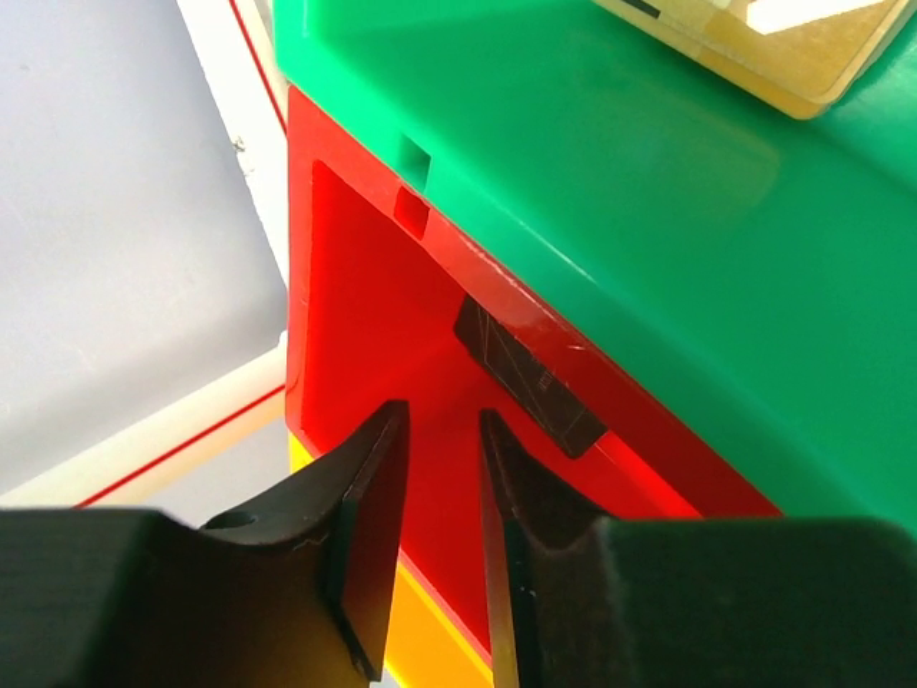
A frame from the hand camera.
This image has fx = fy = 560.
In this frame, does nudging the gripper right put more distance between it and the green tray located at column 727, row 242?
Nope.
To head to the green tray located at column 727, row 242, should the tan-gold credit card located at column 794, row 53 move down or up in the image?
Down.
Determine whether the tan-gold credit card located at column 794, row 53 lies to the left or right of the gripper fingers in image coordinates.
Right.
